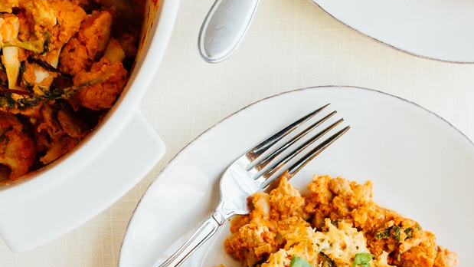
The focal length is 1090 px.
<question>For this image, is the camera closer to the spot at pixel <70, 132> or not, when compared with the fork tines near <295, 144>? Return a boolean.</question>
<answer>True</answer>
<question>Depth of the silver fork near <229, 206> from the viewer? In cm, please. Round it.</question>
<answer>~53 cm</answer>
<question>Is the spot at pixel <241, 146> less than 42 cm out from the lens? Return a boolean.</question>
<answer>False</answer>
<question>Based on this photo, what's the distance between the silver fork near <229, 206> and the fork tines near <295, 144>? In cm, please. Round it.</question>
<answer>~5 cm</answer>
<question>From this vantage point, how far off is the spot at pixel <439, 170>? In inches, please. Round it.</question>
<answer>~22 in</answer>
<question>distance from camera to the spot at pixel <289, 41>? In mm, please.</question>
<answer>~556 mm</answer>
